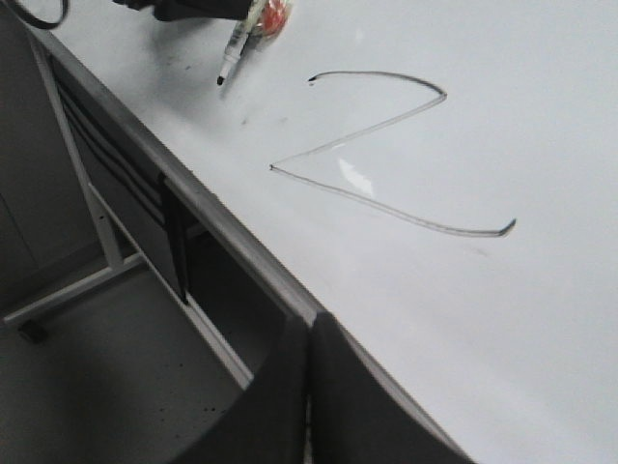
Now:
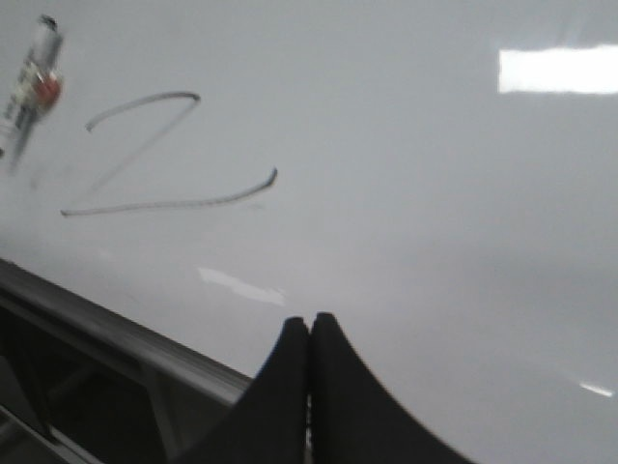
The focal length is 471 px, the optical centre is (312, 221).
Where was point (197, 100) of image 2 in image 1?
[442, 97]
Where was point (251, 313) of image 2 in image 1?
[445, 354]
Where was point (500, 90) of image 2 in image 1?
out of view
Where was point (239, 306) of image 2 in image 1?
[434, 342]
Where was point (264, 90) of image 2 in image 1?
[530, 120]
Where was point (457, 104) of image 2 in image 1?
out of view
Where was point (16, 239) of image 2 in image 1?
[220, 168]
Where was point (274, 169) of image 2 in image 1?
[513, 220]
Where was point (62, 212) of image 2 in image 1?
[271, 165]
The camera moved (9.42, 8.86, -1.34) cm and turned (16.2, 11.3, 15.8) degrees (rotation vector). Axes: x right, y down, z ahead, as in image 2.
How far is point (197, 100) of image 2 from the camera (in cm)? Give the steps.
In image 1: (442, 97)
Lens distortion: small
With the camera's turn undone = (442, 97) rotated by (-16.2, -11.3, -15.8) degrees = (325, 217)
Parallax in x = 325 - 197 = 128 px
Pixels from centre = 325 - 312 = 13 px
Depth = (focal length * move right - pixels from centre * move ahead) / parallax = (471 * 9.42 - 13 * (-1.34)) / 128 = (4436.82 - (-17.42)) / 128 = 4454.24 / 128 = 34.8 cm
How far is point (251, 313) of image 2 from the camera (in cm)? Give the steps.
In image 1: (445, 354)
Lens distortion: small
With the camera's turn undone = (445, 354) rotated by (-16.2, -11.3, -15.8) degrees = (411, 469)
Parallax in x = 411 - 251 = 160 px
Pixels from centre = 411 - 312 = 99 px
Depth = (focal length * move right - pixels from centre * move ahead) / parallax = (471 * 9.42 - 99 * (-1.34)) / 160 = (4436.82 - (-132.66)) / 160 = 4569.48 / 160 = 28.6 cm
